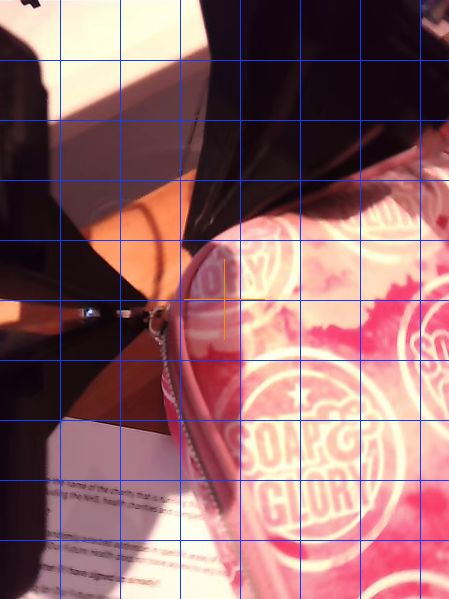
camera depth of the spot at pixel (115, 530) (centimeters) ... 18.8
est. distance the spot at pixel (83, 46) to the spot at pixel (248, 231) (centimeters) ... 19.9
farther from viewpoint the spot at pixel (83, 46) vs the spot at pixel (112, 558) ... spot at pixel (83, 46)
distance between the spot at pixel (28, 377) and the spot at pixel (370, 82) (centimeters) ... 9.7
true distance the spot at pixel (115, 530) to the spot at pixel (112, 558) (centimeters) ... 1.1
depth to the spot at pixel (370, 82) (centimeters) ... 10.0
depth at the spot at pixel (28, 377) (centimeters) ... 6.3
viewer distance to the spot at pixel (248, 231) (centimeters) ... 12.0
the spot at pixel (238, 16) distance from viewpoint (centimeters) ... 10.7
